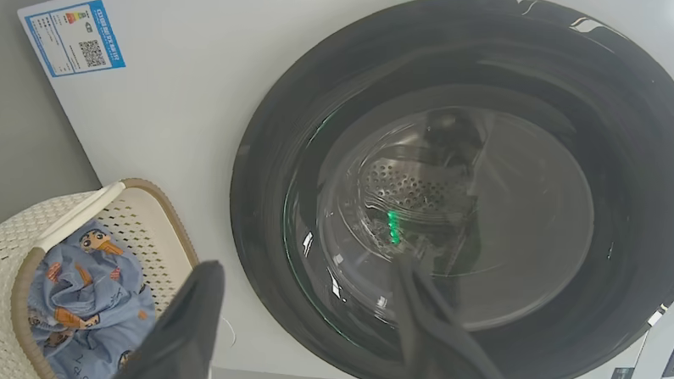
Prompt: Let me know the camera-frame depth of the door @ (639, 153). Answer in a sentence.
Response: From the look of it, the door @ (639, 153) is 0.393 m from the camera.

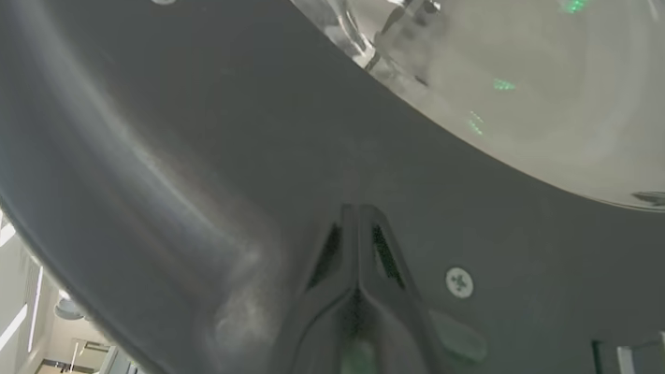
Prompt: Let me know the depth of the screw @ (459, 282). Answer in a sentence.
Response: From the look of it, the screw @ (459, 282) is 0.126 m from the camera.

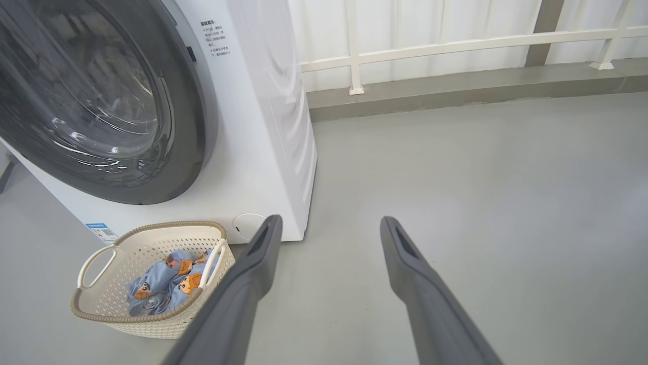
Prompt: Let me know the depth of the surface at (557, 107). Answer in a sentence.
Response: From the look of it, the surface at (557, 107) is 0.996 m from the camera.

